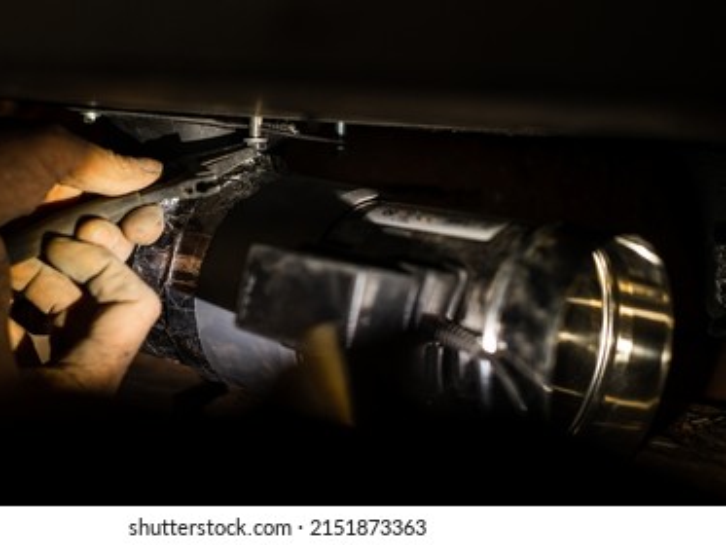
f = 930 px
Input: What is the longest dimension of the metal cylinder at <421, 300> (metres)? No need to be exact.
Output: 0.35
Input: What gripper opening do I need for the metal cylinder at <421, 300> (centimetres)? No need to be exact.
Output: 12
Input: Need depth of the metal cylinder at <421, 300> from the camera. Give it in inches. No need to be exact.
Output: 22
